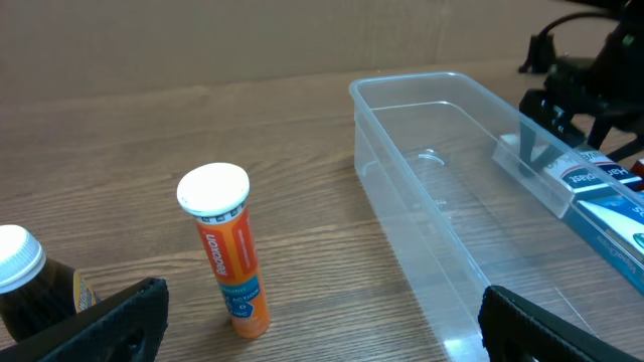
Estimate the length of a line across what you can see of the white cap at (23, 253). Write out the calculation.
Physical size: about 2.8 cm
Edge pixels: (23, 228), (23, 285)
Size in the image = 285 - 228 = 57 px
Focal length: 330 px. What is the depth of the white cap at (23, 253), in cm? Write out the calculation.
Distance from the camera = focal length * physical size / size in the image = 330 * 2.8 / 57 = 16.2 cm
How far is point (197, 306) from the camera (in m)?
0.253
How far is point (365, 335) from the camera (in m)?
0.235
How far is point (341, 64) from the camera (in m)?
0.610
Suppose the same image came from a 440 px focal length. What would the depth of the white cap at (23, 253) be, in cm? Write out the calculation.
Distance from the camera = focal length * physical size / size in the image = 440 * 2.8 / 57 = 21.6 cm
